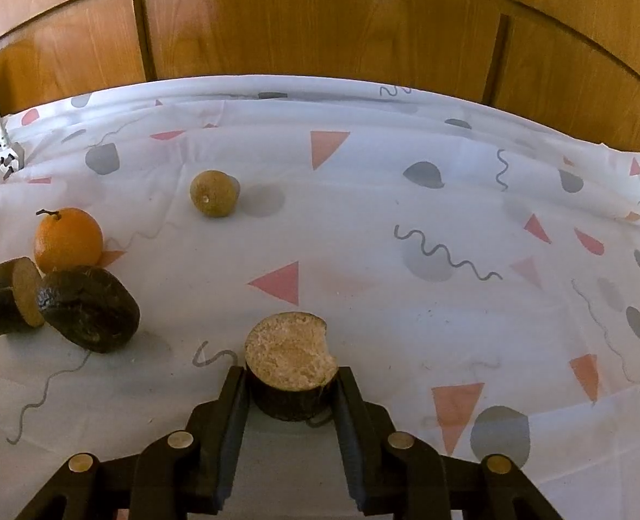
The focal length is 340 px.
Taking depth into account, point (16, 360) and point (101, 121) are 283 mm apart.
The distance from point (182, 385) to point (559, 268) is 225 mm.
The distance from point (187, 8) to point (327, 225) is 293 mm.
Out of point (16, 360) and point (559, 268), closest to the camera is point (16, 360).
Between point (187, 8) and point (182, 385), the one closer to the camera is point (182, 385).
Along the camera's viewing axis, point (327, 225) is 182 mm out.
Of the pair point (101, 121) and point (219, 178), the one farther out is point (101, 121).
